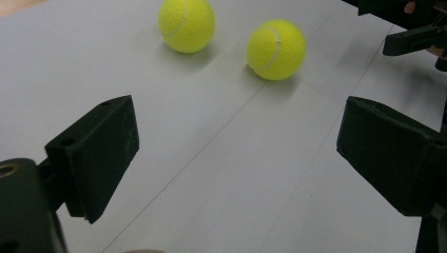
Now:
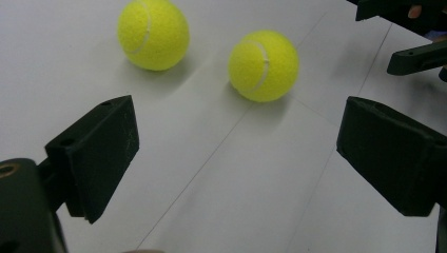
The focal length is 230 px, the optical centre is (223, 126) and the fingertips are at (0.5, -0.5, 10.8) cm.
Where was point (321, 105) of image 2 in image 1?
[325, 88]
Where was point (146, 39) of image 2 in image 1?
[181, 23]
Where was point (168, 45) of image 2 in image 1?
[198, 29]
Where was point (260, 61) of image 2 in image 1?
[273, 41]
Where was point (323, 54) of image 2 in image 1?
[328, 47]
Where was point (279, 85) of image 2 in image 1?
[289, 63]
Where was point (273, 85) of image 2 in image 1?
[284, 63]
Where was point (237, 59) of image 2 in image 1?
[254, 41]
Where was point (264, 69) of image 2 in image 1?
[276, 48]
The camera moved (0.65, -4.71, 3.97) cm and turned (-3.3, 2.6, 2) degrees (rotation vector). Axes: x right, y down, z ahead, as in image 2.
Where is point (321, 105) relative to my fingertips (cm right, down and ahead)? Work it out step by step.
In image 1: (325, 88)
Lens distortion: small
With the camera's turn undone = (325, 88) rotated by (3.3, -2.6, -2) degrees = (312, 72)
Disparity in y = 72 - 105 = -33 px
Pixels from centre = 72 - 126 = -54 px
Depth = (focal length × move down - pixels from centre × move ahead) / disparity = (230 × (-4.71) - (-54) × 3.97) / (-33) = (-1083.3 - (-214.38)) / (-33) = -868.92 / (-33) = 26.3 cm
Right of the camera = (x - centre x) × depth / focal length = (321 - 223) × 26.3 / 230 = 11.2 cm
Down from the camera = (y - centre y) × depth / focal length = (105 - 126) × 26.3 / 230 = -2.4 cm
Offset = (right, down, depth) - fingertips = (11.2, -2.4, 26.3) - (0.5, -0.5, 10.8) = (10.7, -1.9, 15.5) cm
If I closed now, would that point be between the fingertips? no
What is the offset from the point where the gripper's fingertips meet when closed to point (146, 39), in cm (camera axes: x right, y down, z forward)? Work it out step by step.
In image 1: (181, 23)
Lens distortion: small
With the camera's turn undone = (181, 23) rotated by (3.3, -2.6, -2) degrees = (165, 7)
Disparity in y = 7 - 39 = -32 px
Pixels from centre = 7 - 126 = -119 px
Depth = (focal length × move down - pixels from centre × move ahead) / disparity = (230 × (-4.71) - (-119) × 3.97) / (-32) = (-1083.3 - (-472.43)) / (-32) = -610.87 / (-32) = 19.1 cm
Right of the camera ≈ -6.5 cm
Down from the camera ≈ -7.3 cm
Offset = (right, down, depth) - fingertips = (-6.5, -7.3, 19.1) - (0.5, -0.5, 10.8) = (-7.0, -6.8, 8.3) cm
If I closed now, would that point be between the fingertips? no
